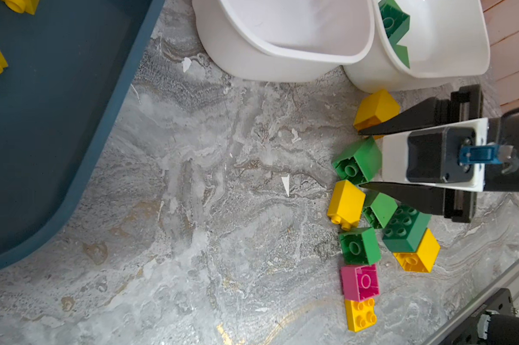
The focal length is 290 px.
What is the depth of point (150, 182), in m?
0.218
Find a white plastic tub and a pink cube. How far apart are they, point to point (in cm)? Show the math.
White plastic tub: at (284, 10), depth ≈ 29.8 cm
Pink cube: at (361, 287), depth ≈ 29.1 cm
Offset in the image plane ≈ 27.8 cm
Depth offset = 29.8 - 29.1 = 0.7 cm
Distance = √(offset in the image plane² + depth offset²) = √(27.8² + 0.7²) = 27.8 cm
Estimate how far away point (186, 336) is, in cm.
22.1
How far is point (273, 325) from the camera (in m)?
0.259
